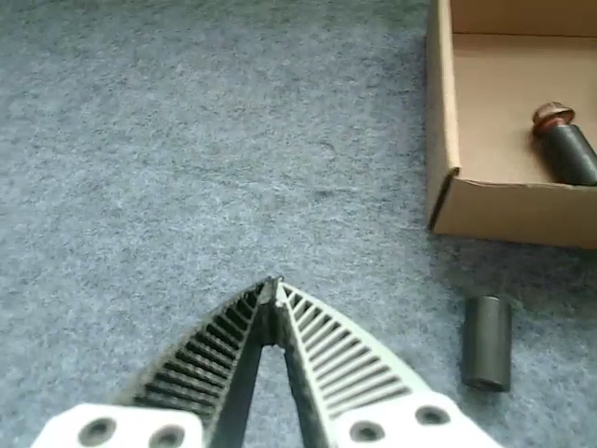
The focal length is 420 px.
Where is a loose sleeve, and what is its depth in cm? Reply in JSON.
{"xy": [487, 341], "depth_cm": 16.8}
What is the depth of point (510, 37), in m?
0.27
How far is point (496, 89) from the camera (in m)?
0.25
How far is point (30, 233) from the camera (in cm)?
23.7
